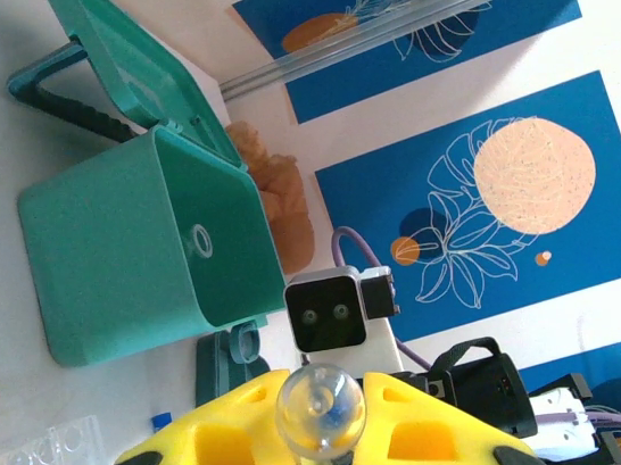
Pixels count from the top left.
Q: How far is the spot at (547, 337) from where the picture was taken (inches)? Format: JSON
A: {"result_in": 35.8}
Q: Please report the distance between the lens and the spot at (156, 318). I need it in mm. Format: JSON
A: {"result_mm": 308}
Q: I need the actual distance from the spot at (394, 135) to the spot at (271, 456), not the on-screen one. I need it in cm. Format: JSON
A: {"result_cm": 94.1}
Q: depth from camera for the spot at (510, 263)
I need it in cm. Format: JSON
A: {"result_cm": 92.0}
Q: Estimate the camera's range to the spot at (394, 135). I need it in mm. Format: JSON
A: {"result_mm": 954}
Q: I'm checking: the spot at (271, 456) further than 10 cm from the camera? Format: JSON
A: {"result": false}
